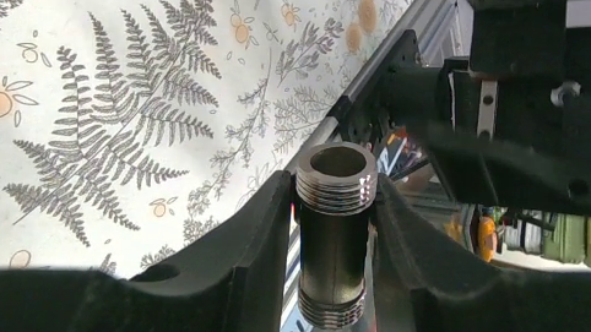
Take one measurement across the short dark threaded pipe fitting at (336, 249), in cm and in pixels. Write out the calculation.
Physical size ≈ 5.2 cm
Edges: (336, 142), (336, 328)
Apparent size = 328 - 142 = 186 px
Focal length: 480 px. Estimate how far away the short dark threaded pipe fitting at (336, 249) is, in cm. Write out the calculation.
Distance = focal length * physical size / apparent size = 480 * 5.2 / 186 = 13.4 cm
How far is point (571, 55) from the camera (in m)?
0.256
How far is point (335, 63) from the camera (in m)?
0.426
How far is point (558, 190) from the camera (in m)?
0.214
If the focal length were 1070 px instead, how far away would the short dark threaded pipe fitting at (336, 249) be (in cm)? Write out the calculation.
Distance = focal length * physical size / apparent size = 1070 * 5.2 / 186 = 29.9 cm
